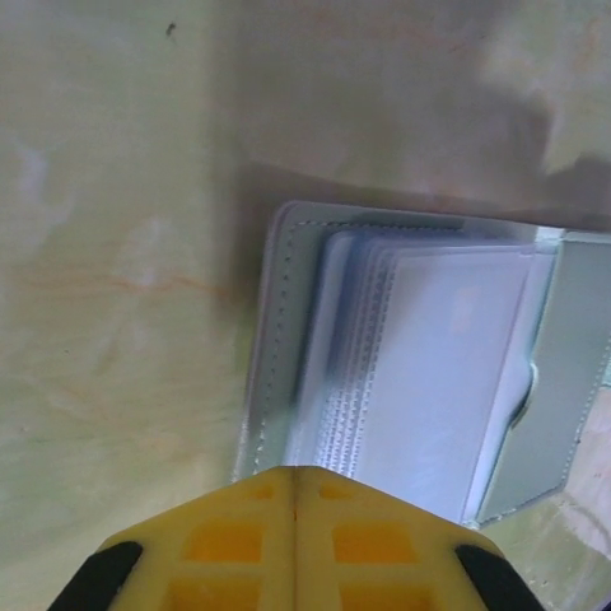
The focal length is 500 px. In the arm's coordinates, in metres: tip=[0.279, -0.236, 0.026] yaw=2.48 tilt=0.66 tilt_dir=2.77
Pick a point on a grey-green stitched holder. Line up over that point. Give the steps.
Grey-green stitched holder: at (593, 270)
Where the gripper would land: (281, 449)
Error right in the picture ≈ 0.120 m
Error up in the picture ≈ 0.018 m
Picture right, in the arm's axes = (cos(yaw), sin(yaw)) = (cos(2.48), sin(2.48)) = (-0.789, 0.614)
Picture up, in the arm's axes = (-sin(yaw), cos(yaw)) = (-0.614, -0.789)
Move = error right · picture right + error up · picture up = 0.120 · (-0.789, 0.614) + 0.018 · (-0.614, -0.789) = (-0.106, 0.059) m
Target = tip + move = (0.279, -0.236) + (-0.106, 0.059) = (0.173, -0.177) m
Length of the move = √((-0.106)² + 0.059²) = 0.121 m
Lined up to begin with (within 0.02 m)? 0.121 ≥ 0.02, so no
